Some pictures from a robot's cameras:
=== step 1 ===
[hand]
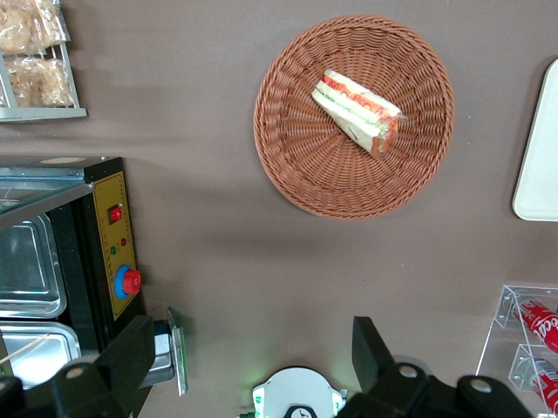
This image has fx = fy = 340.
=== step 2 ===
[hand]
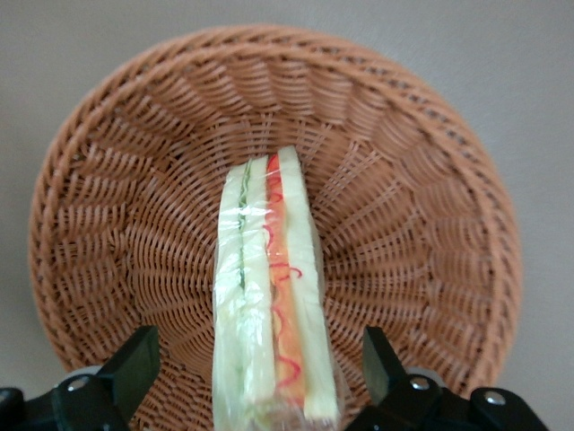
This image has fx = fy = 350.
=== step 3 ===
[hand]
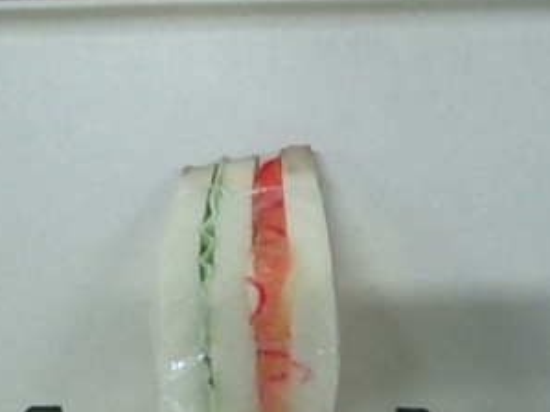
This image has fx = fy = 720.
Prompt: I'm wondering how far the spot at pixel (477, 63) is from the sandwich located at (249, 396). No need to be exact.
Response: Around 5 inches.

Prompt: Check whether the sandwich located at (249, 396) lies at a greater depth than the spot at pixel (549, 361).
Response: No.

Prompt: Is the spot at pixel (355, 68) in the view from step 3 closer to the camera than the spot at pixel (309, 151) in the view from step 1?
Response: Yes.

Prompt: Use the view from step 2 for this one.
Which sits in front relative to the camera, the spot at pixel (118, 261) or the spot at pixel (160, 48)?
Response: The spot at pixel (160, 48).

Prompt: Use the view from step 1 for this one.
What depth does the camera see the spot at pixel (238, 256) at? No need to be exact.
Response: Around 25 inches.

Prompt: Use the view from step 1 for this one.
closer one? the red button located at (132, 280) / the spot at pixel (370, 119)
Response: The spot at pixel (370, 119).

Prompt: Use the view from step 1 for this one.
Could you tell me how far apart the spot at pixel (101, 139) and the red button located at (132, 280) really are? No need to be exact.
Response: Around 10 inches.

